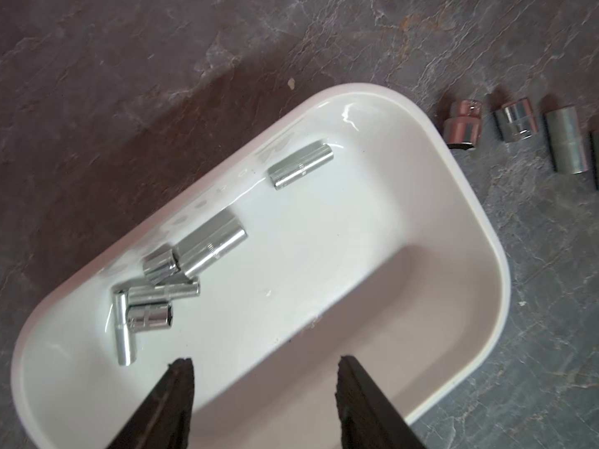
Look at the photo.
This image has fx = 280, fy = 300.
1. If the end effector travels 0.049m straight along where it's pointed, does it stop short of the storage box @ (x=430, y=207)? Write 1 for yes and 0 for no.
1
2. Operator question: how far should I jog the arm left/right and up/down to center on the storage box @ (x=430, y=207)?
0.106m to the right; 0.010m up
